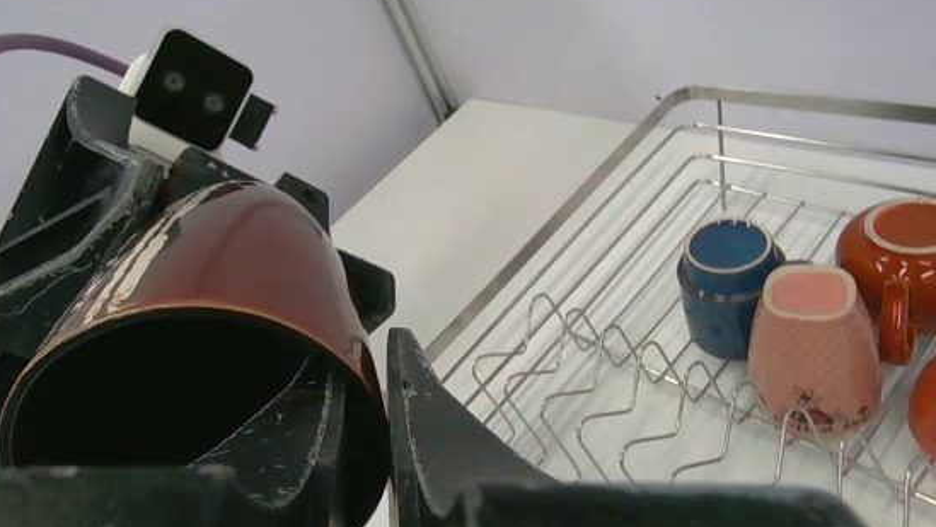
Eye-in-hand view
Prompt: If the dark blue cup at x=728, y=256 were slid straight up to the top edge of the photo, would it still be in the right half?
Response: yes

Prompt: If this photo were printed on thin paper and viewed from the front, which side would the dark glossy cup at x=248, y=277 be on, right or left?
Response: left

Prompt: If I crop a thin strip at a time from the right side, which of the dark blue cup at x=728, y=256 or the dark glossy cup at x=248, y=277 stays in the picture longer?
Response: the dark glossy cup

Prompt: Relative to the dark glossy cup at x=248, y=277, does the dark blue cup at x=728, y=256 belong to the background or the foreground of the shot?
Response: the background

